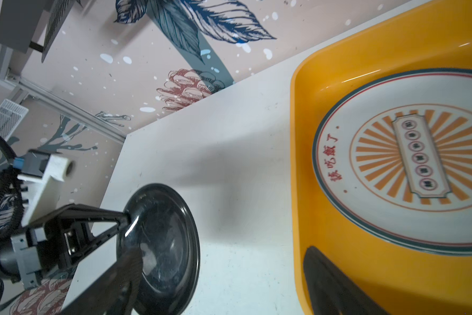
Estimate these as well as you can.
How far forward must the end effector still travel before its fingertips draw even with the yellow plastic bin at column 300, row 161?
The yellow plastic bin at column 300, row 161: 15.3 cm.
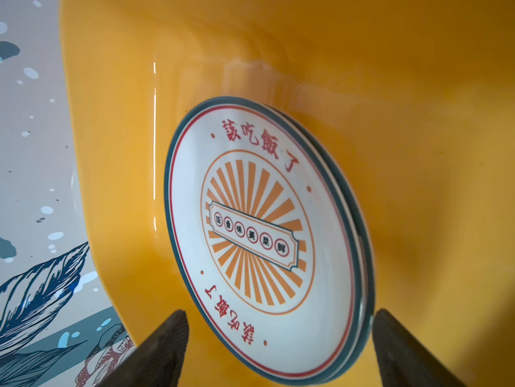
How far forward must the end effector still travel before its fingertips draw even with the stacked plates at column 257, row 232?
The stacked plates at column 257, row 232: 6.1 cm.
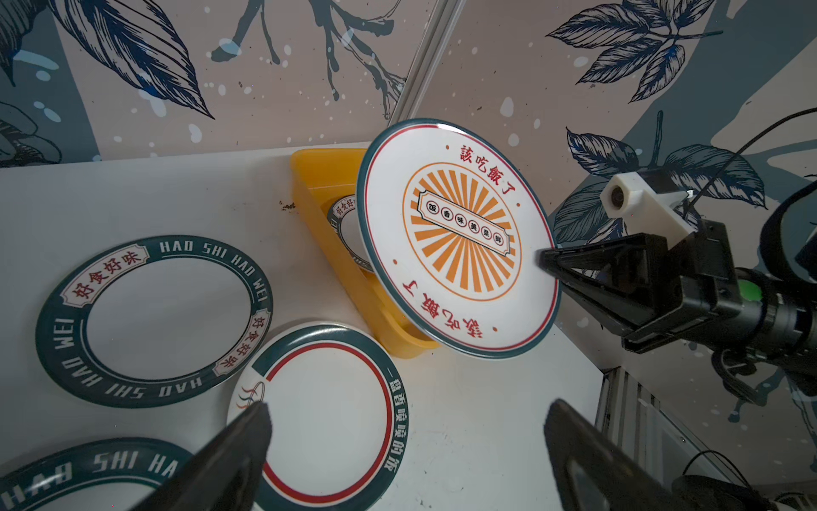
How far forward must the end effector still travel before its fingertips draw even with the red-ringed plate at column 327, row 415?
The red-ringed plate at column 327, row 415: 13.8 cm.
